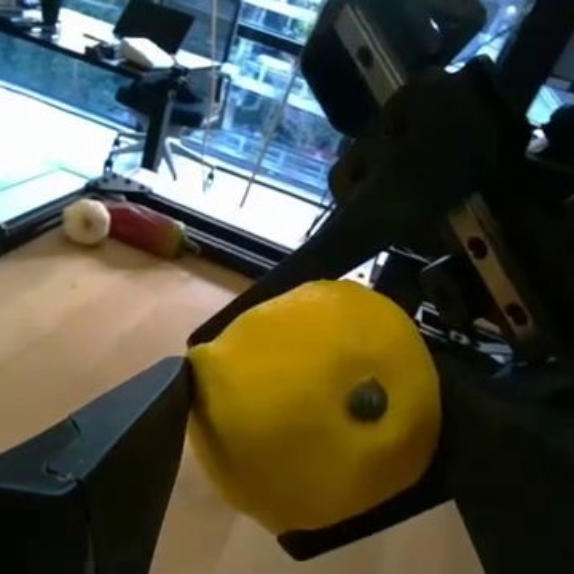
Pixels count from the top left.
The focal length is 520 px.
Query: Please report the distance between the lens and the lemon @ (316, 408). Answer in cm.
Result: 9.1 cm
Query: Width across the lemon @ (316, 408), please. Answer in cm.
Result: 4.9 cm
